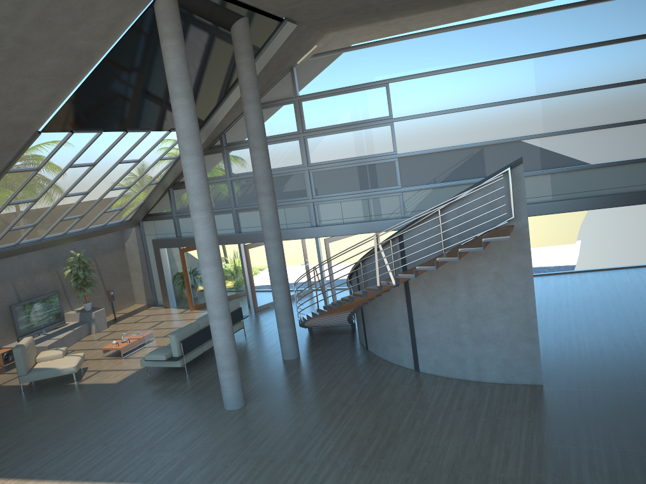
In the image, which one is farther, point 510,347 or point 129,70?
point 129,70

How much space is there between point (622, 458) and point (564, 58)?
9.56 meters

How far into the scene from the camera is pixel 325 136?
14921 mm

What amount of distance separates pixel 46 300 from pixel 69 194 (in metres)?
4.09

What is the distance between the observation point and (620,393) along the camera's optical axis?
8.41m

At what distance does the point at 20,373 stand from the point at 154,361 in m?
2.88

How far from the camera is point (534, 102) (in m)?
13.4

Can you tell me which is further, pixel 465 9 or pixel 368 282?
pixel 465 9

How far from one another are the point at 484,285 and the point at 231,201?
30.3 ft

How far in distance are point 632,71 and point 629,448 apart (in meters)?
9.34

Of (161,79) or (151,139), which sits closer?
(161,79)

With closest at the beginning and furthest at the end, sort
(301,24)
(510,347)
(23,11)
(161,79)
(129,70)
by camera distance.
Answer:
(23,11) → (510,347) → (129,70) → (161,79) → (301,24)

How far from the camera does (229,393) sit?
31.9 feet

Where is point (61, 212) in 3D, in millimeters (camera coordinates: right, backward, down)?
(-6524, -14108, -748)

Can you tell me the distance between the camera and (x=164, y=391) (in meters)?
11.1

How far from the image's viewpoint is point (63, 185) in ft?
42.0

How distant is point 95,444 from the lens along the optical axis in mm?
9188

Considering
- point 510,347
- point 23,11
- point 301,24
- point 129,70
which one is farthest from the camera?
point 301,24

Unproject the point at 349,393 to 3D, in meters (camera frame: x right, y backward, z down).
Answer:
(0.45, -9.76, 2.62)

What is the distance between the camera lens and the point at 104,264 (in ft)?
60.8

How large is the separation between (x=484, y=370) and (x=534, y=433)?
1.82 meters

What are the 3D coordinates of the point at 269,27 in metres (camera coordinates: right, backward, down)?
(-1.13, -11.97, -4.54)

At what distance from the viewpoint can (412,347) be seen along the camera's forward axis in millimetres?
10267
